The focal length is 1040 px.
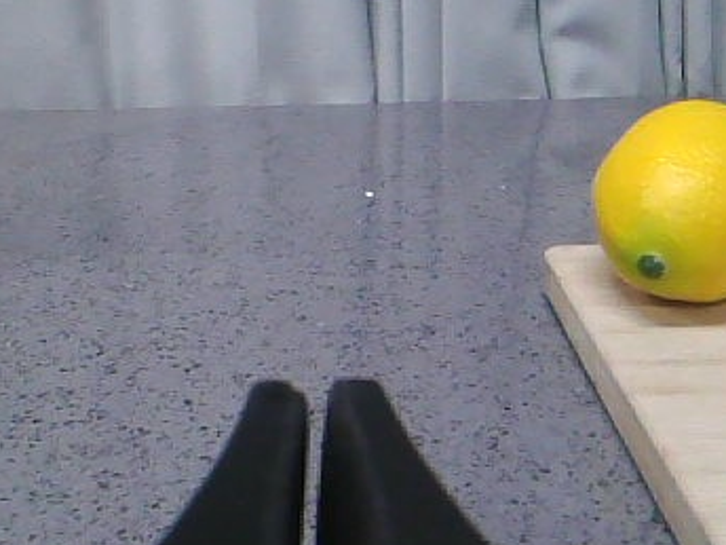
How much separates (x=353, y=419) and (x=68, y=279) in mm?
374

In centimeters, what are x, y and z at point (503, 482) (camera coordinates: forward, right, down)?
(31.0, 4.0, 6.0)

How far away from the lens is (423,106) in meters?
0.722

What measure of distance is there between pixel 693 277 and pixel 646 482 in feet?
0.250

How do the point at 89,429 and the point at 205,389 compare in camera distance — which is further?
the point at 205,389

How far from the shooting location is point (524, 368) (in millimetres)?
373

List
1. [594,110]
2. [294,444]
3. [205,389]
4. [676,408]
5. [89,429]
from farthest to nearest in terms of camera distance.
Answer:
[594,110], [205,389], [89,429], [676,408], [294,444]

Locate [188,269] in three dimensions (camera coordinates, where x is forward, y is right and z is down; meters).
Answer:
(0.460, -0.077, -0.001)

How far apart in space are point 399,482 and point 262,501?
0.038 feet

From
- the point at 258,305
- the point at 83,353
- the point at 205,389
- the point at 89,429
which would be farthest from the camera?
the point at 258,305

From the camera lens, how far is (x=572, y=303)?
381 mm

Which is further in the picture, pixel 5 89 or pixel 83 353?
pixel 5 89

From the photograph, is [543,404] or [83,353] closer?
[543,404]

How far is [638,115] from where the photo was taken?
2.280 ft

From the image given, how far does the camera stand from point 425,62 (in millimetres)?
727

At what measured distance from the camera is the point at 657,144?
1.177ft

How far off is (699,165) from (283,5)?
42.5 centimetres

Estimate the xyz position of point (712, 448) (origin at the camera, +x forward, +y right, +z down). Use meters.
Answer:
(0.295, 0.094, 0.047)

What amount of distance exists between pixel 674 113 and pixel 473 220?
0.153 m

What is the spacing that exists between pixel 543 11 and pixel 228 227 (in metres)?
0.336

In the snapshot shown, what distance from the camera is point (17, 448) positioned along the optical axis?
33.0cm

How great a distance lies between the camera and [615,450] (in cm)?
32.6

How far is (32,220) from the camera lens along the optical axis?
1.714 ft
